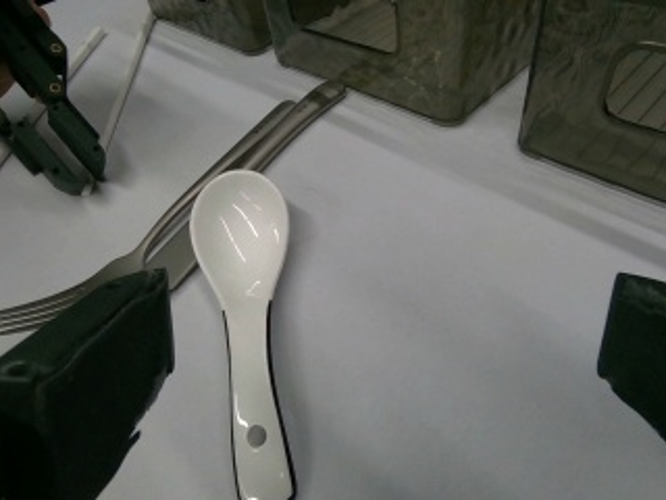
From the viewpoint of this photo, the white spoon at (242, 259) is 0.184 m away.
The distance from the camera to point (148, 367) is 0.079 m.
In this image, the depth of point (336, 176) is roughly 0.226 m.
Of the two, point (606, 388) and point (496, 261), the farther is point (496, 261).
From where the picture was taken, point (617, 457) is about 0.126 m away.
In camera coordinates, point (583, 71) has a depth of 0.175 m.
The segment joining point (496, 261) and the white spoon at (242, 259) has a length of 0.101 m.
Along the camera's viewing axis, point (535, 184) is 0.200 m out.
